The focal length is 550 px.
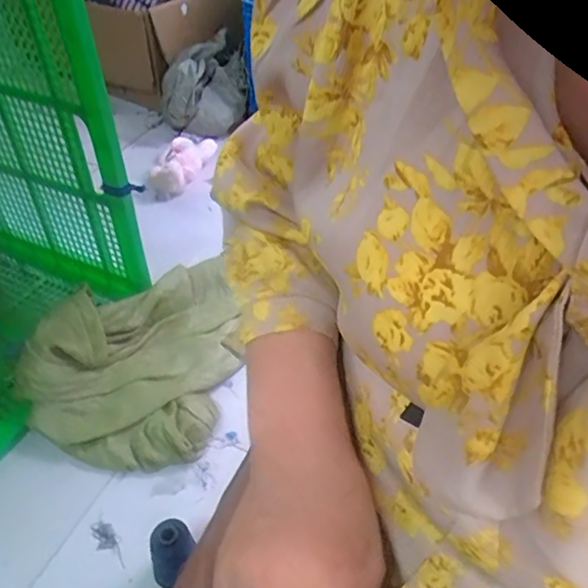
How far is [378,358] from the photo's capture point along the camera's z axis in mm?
261

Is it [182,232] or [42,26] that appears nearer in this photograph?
[42,26]

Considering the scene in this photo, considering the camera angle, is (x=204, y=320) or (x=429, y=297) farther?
(x=204, y=320)

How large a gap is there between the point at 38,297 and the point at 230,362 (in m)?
0.47

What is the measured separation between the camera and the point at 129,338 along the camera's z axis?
104.6cm

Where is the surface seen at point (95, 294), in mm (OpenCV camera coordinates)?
(-397, 1, 1108)

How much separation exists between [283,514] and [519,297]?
0.14 metres

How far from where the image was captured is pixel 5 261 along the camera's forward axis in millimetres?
1254

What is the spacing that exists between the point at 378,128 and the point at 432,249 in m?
0.06

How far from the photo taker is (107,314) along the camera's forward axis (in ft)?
3.43

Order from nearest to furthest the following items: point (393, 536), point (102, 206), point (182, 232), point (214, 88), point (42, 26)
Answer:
1. point (393, 536)
2. point (42, 26)
3. point (102, 206)
4. point (182, 232)
5. point (214, 88)

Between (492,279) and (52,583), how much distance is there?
82.0 cm

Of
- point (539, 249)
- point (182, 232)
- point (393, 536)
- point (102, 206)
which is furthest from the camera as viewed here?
point (182, 232)

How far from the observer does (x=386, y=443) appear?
0.29 meters

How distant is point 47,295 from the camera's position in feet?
3.94

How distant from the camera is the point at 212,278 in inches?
46.07

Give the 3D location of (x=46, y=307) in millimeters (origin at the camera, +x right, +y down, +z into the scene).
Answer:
(-530, 28, 1188)

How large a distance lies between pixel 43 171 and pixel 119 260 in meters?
0.21

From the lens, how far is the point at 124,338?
3.415 ft

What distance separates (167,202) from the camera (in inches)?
54.97

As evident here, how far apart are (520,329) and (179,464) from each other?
31.78 inches

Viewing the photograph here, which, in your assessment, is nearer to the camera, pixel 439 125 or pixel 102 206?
pixel 439 125

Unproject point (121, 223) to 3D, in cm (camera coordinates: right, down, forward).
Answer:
(-32.3, -13.2, 103.9)
